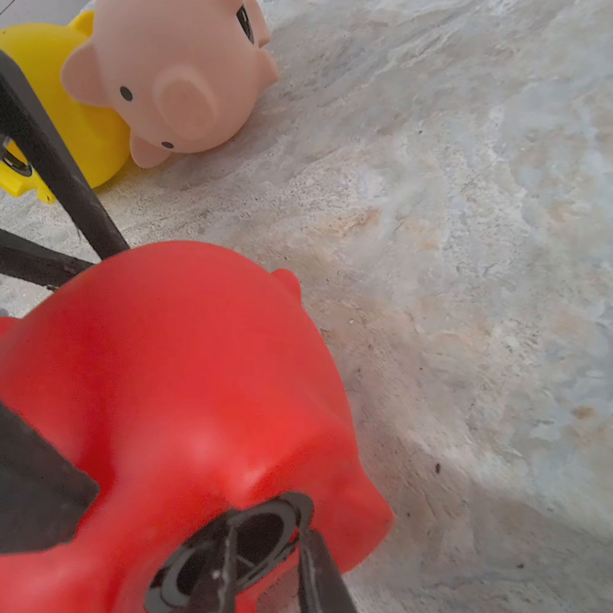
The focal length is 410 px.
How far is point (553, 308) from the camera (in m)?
0.153
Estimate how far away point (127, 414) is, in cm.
8.5
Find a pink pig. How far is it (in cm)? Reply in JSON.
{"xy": [172, 62], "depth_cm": 22.3}
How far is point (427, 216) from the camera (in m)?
0.194
